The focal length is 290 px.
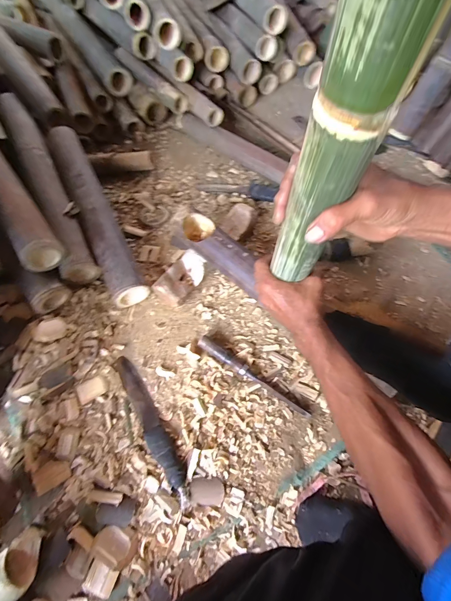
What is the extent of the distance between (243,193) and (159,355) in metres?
0.465

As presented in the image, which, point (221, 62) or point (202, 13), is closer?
point (221, 62)

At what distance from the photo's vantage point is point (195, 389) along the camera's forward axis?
546 mm

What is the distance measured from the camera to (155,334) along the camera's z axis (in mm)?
604

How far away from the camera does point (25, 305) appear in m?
0.621

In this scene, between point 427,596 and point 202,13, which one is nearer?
point 427,596

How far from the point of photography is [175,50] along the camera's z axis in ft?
2.683

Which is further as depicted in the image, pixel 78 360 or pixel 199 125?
pixel 199 125

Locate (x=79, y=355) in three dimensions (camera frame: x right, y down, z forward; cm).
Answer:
(-28.9, 10.8, 57.2)

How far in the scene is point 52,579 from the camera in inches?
16.64

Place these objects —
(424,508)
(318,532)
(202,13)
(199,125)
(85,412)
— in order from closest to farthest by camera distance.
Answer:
(424,508), (318,532), (85,412), (199,125), (202,13)

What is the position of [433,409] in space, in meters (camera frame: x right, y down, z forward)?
(0.315, 0.165, 0.437)

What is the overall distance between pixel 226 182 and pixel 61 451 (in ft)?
2.348

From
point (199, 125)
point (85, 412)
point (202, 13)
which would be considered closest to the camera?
point (85, 412)

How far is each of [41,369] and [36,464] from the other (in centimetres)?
16.5

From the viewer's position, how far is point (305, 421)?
1.706ft

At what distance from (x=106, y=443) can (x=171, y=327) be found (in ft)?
0.786

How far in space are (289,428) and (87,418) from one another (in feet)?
1.196

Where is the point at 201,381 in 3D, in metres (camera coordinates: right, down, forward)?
(-0.047, 0.154, 0.552)

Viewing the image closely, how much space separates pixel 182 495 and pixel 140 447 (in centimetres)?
10.5

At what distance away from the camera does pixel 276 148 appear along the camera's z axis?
83.8 cm

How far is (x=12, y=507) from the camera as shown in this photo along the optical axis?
0.434m

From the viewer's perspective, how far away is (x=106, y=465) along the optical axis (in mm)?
484
